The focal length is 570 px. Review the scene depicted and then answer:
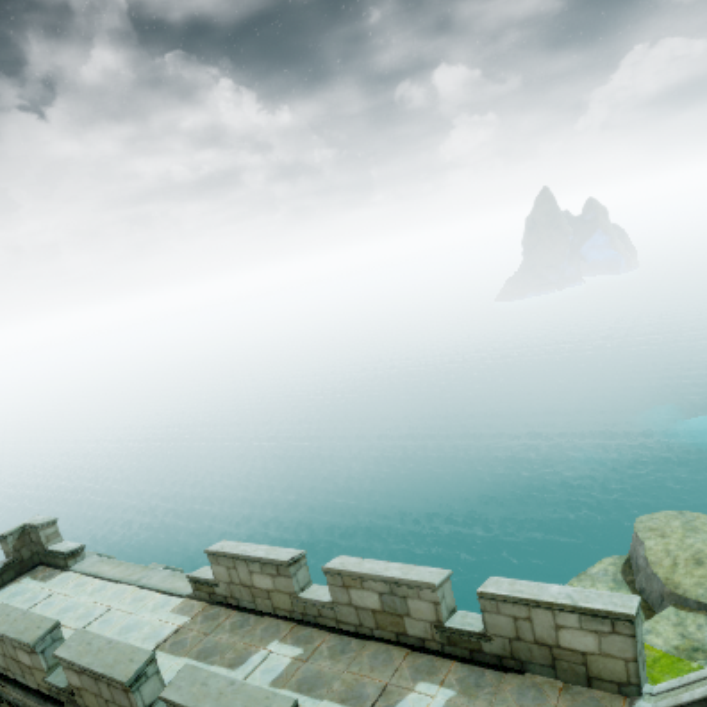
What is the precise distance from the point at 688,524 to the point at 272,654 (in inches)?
564

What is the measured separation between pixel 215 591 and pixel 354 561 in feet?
13.0

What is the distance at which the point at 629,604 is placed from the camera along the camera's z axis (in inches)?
304

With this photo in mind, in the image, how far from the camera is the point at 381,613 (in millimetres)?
9854

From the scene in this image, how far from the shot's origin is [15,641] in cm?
1031

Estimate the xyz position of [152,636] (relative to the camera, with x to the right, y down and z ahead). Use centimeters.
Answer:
(-433, 617, 1161)

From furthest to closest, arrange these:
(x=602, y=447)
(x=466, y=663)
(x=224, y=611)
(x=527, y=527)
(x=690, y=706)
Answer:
(x=602, y=447)
(x=527, y=527)
(x=224, y=611)
(x=466, y=663)
(x=690, y=706)

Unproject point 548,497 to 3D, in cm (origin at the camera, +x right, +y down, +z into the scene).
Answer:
(2454, 1866, 7073)

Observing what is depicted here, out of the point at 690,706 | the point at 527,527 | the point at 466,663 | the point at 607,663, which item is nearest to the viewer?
the point at 690,706

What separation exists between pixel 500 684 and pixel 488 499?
68.7m

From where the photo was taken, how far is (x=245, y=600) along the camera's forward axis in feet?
38.9

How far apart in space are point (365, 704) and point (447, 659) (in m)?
1.59

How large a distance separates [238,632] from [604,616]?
717cm

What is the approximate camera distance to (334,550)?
65.6 meters

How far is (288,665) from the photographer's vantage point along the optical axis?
9.89 metres

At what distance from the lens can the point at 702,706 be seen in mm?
6969

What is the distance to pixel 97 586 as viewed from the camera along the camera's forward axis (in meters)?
14.5

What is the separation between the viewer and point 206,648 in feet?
35.5

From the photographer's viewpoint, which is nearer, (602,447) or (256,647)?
(256,647)

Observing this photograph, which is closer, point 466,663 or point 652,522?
point 466,663

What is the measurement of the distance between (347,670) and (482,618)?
2.61 m

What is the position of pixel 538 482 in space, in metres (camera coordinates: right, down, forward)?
(24.42, 17.77, 74.66)

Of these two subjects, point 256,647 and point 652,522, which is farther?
point 652,522
